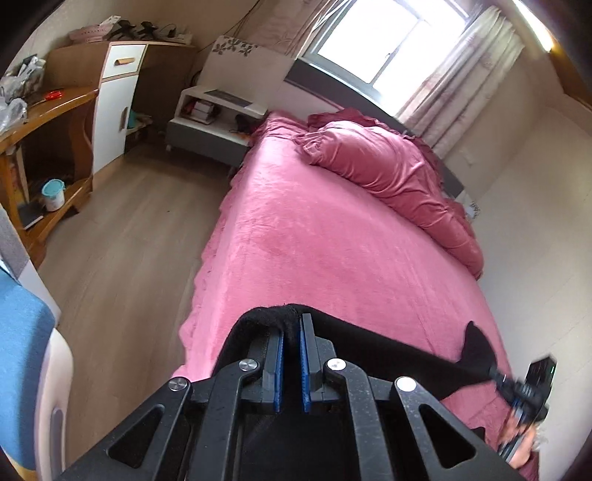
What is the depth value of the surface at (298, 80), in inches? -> Roughly 45.9 inches.
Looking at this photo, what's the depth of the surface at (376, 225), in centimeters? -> Roughly 79.0 centimeters.
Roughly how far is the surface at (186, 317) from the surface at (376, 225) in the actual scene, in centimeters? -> Roughly 74.8 centimeters.
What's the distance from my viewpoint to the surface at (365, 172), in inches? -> Roughly 35.6 inches.
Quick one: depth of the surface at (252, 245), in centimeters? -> Roughly 43.9 centimeters.
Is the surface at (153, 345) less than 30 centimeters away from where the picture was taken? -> No.
